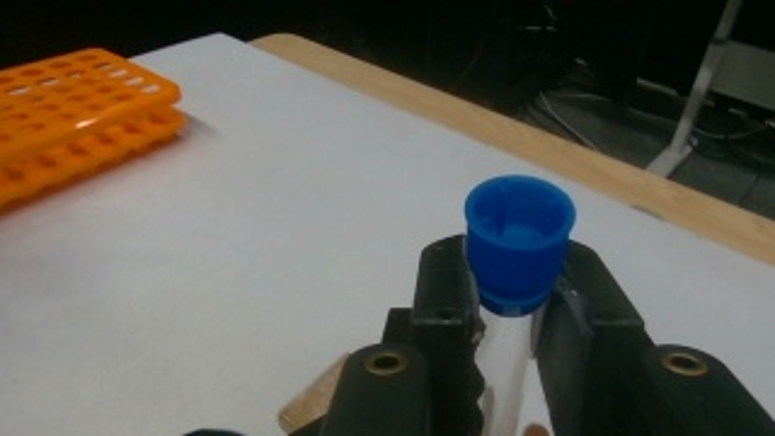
[request] How far does the blue cap extend at its longest?
[reply] 2.0 centimeters
[request] How wide should I open the fingers to get around the blue cap?
[reply] 1.3 centimeters
[request] From the camera, how far is the blue cap?
[reply] 7.2 centimeters
